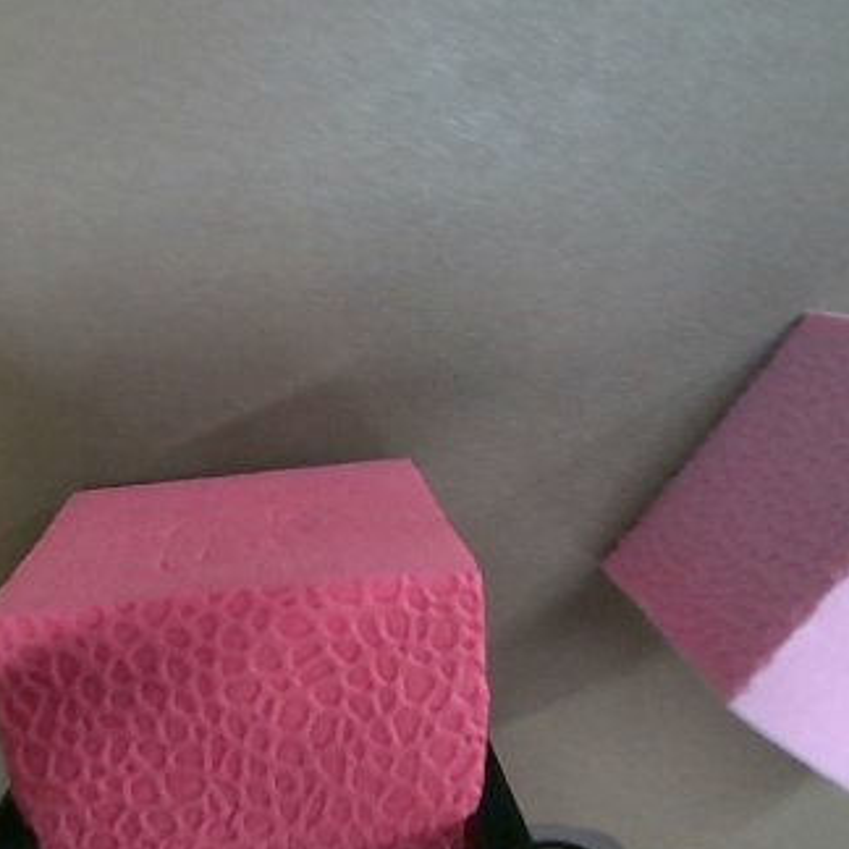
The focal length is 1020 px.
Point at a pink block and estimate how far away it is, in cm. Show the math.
Position in the image: (237, 664)
Opposite edges: (10, 767), (486, 733)
Size in pixels = sqrt((486 - 10)**2 + (767 - 733)**2) = 477 px
Real size ~ 5.8 cm
Depth = focal length * real size / size in pixels = 1020 * 5.8 / 477 = 12.4 cm
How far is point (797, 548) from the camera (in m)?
0.13
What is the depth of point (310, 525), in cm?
14.3
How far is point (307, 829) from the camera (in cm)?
12.6
